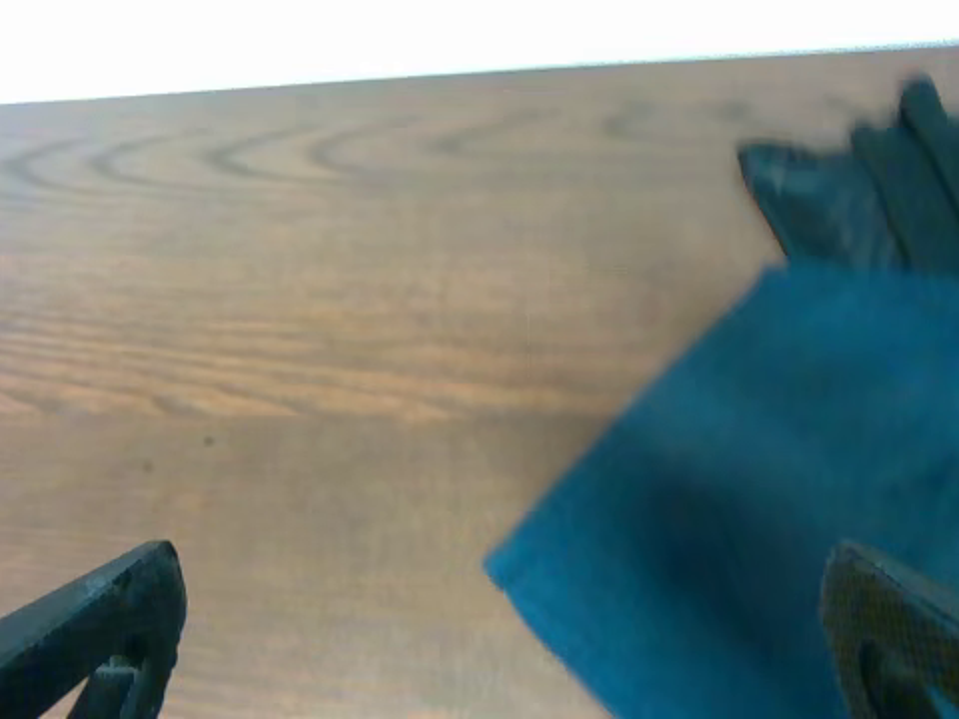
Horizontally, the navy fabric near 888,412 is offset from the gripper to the right.
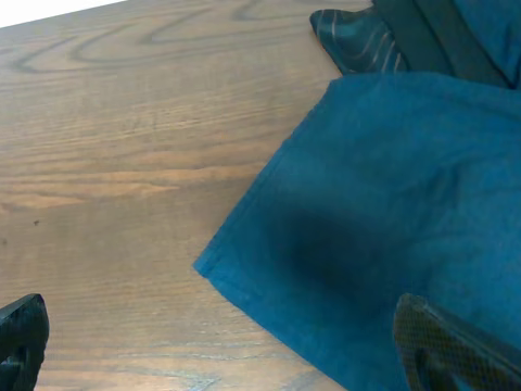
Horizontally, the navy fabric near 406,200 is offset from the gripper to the right.
